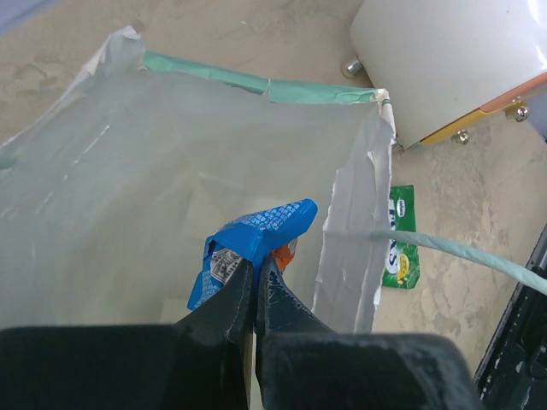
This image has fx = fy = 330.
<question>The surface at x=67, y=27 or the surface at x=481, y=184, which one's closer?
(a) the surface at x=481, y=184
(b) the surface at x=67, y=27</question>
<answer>b</answer>
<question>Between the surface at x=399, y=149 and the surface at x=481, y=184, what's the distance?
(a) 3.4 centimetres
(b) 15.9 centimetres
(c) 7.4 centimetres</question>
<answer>b</answer>
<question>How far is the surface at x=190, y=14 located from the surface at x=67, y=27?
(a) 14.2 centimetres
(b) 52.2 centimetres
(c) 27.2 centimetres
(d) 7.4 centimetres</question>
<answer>a</answer>
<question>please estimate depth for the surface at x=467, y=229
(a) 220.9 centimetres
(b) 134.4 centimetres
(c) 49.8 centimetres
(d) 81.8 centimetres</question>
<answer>c</answer>
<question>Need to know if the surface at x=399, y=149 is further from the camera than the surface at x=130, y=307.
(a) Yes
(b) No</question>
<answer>a</answer>
